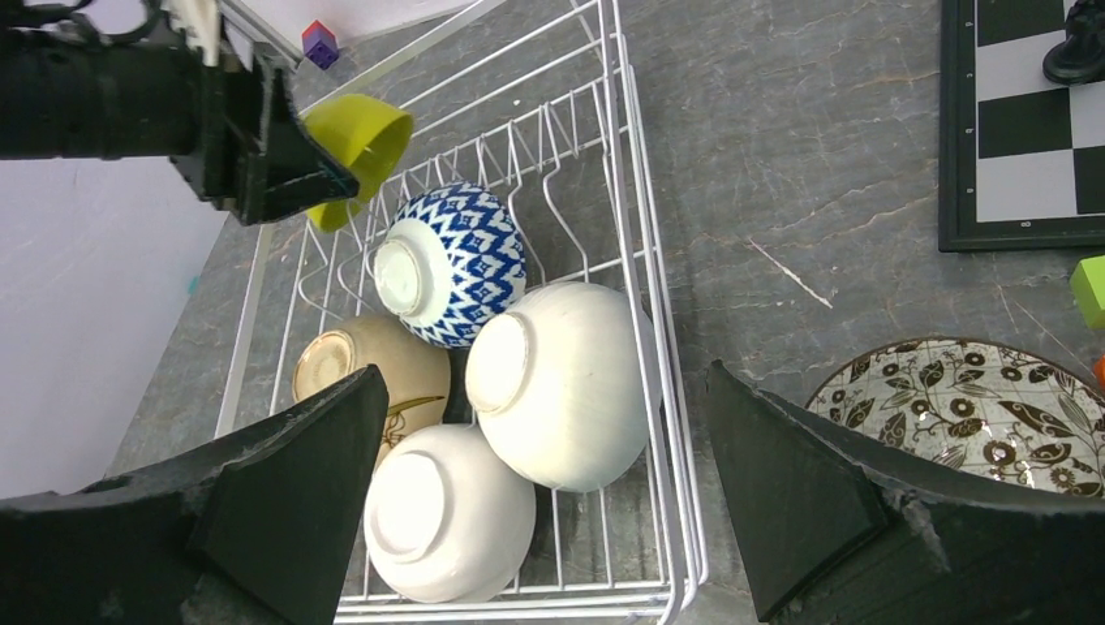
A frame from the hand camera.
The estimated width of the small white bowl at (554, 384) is 87 millimeters.
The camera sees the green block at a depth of 239 millimeters.
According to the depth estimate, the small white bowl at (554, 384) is 269 millimeters from the camera.
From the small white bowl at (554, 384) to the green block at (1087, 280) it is 235 millimeters.
